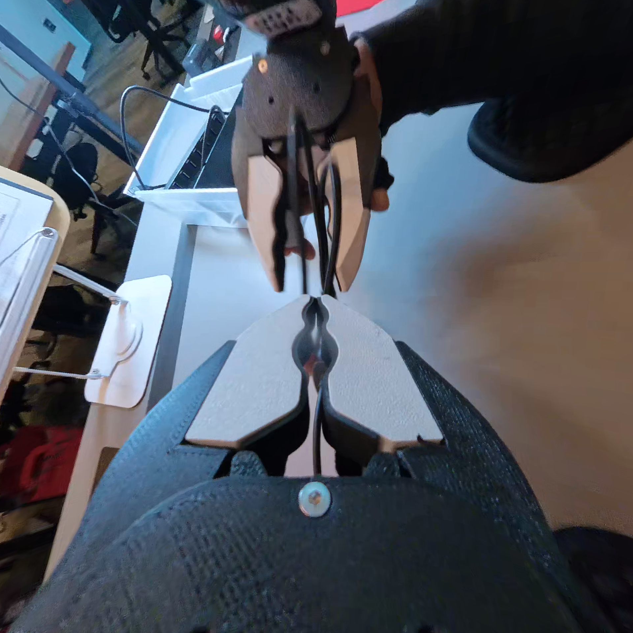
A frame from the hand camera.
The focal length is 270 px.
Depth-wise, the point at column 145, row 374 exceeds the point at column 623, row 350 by 22 cm.
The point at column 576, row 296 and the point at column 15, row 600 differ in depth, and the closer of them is the point at column 576, row 296.
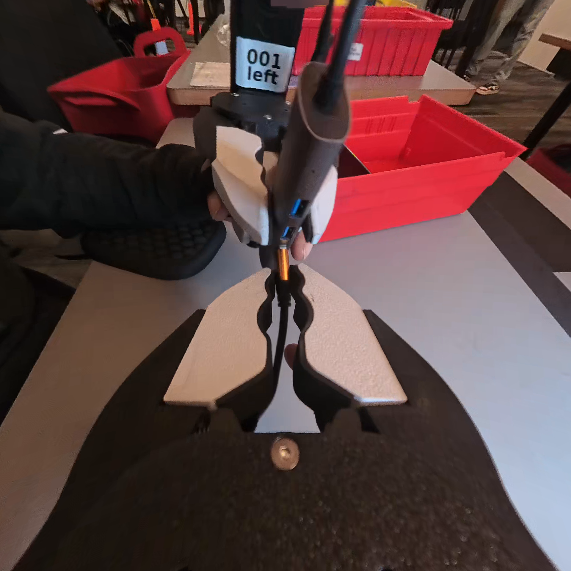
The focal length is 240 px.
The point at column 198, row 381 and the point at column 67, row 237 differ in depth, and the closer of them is the point at column 198, row 381.
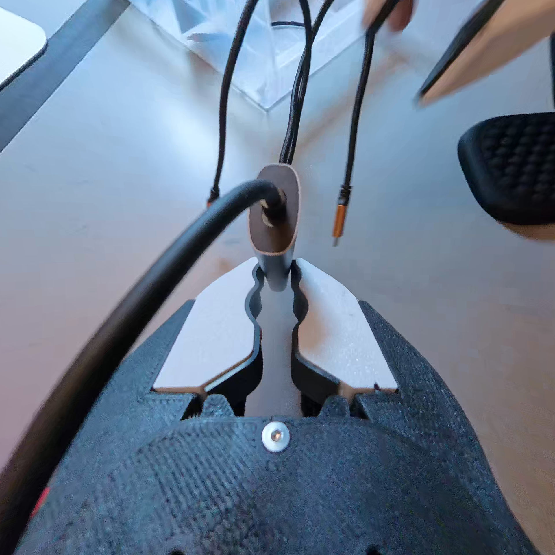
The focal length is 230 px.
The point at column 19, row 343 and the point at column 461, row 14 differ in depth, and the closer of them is the point at column 19, row 343.
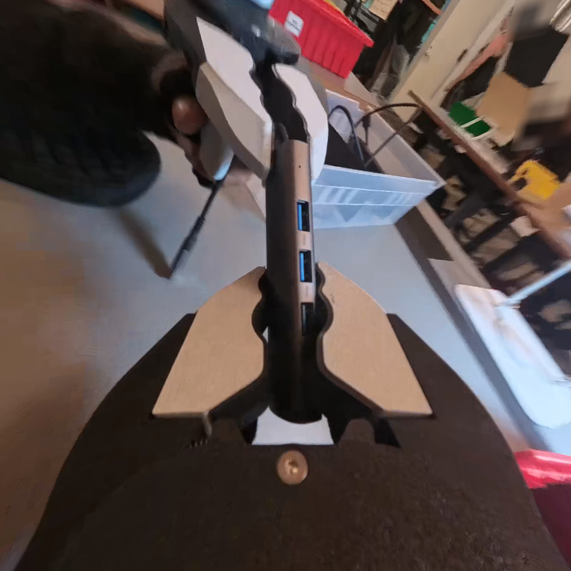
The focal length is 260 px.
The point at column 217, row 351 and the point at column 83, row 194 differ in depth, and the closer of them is the point at column 217, row 351.
